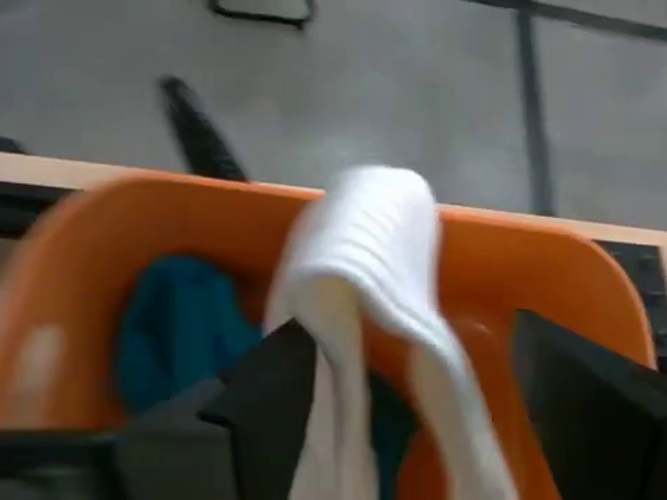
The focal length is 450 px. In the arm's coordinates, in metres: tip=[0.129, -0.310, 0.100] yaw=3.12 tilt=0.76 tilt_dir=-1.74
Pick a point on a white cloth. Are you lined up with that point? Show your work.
White cloth: at (361, 299)
Where the gripper would land if it went straight down: (421, 326)
Error right in the picture ≈ -0.015 m
Error up in the picture ≈ 0.005 m
Picture right, in the arm's axes = (cos(yaw), sin(yaw)) = (cos(3.12), sin(3.12)) = (-1.000, 0.022)
Picture up, in the arm's axes = (-sin(yaw), cos(yaw)) = (-0.022, -1.000)
Move = error right * picture right + error up * picture up = -0.015 * (-1.000, 0.022) + 0.005 * (-0.022, -1.000) = (0.015, -0.005) m
Target = tip + move = (0.129, -0.310) + (0.015, -0.005) = (0.144, -0.315) m
Length of the move = sqrt(0.015^2 + (-0.005)^2) = 0.016 m
Lined up (within 0.02 m)? 0.016 < 0.02, so yes
